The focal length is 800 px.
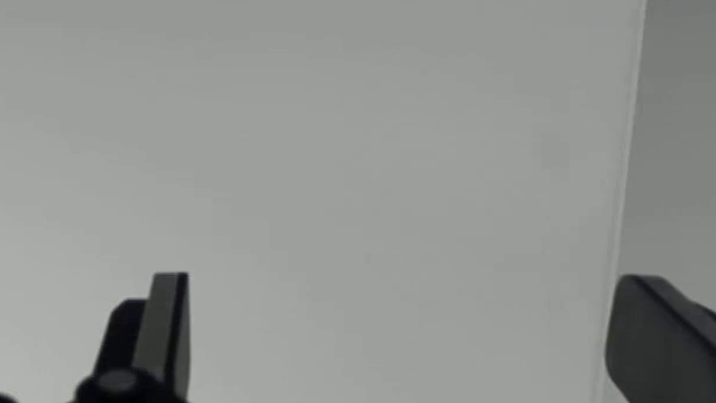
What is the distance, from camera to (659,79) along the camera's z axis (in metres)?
0.825

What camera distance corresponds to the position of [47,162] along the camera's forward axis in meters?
0.575

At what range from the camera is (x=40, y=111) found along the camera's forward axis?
1.954 ft

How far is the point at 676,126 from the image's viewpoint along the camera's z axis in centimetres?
80.8

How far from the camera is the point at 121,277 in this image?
511 mm

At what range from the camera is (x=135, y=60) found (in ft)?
1.907

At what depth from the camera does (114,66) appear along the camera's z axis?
588mm
